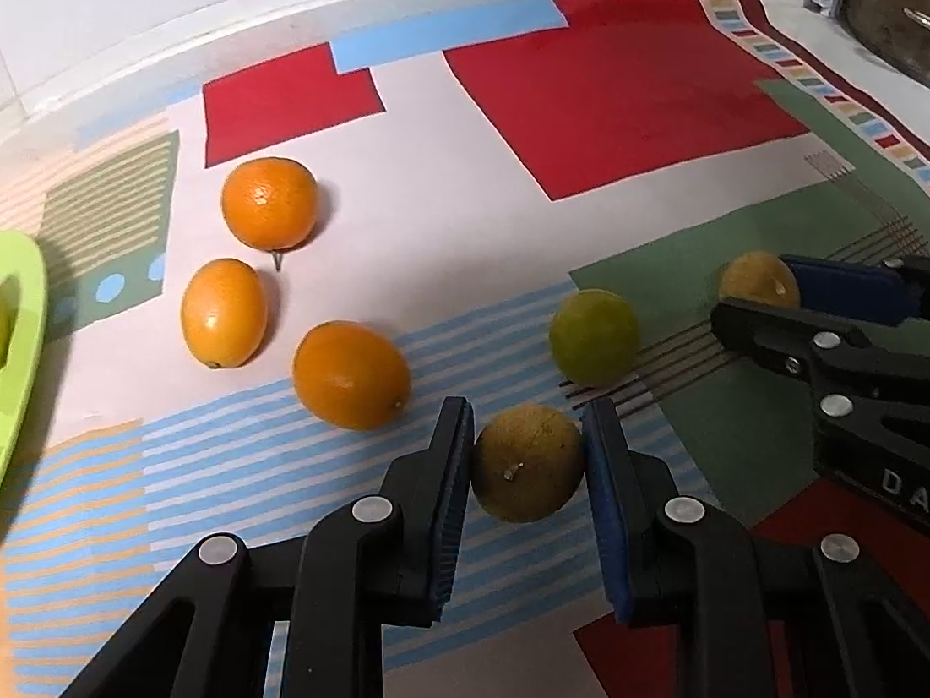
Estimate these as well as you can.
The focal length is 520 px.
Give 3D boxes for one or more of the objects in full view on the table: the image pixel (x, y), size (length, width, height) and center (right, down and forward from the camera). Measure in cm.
1. orange fruit: [349, 375], [3.1, 2.5, 2.6], [-3.2, 1.2, 14.8] cm
2. orange fruit: [224, 308], [3.0, 2.8, 2.8], [-8.0, -0.7, 16.4] cm
3. green lime: [594, 335], [2.4, 2.4, 2.3], [3.8, 0.0, 15.2] cm

